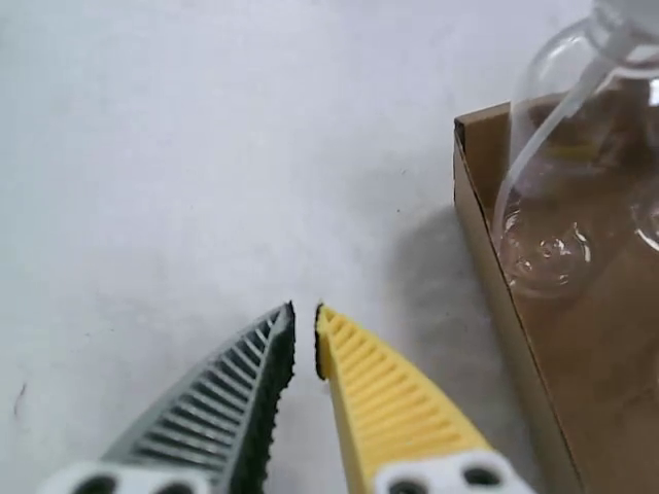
Q1. Could you check if the spot at pixel [268, 178] is closer to the camera than 10 centimeters? (yes/no)
A1. no

Q2. Tell me whether the spot at pixel [180, 37] is closer to the camera than the spot at pixel [601, 193]. (yes/no)
A2. no

Q3. Give me the range from the camera to the spot at pixel [266, 65]. Measure in centimetres. No need to be exact.
A3. 27 centimeters

Q4. What's the depth of the spot at pixel [312, 294] in this frame? Measure in centimetres. No need to be exact.
A4. 20 centimeters

Q5. What is the depth value of the spot at pixel [259, 216]? Measure in centimetres. No need to be exact.
A5. 22 centimeters

Q6. Checking: how far is the spot at pixel [514, 15] from my camera right now? Measure in centimetres. No need to be exact.
A6. 25 centimeters

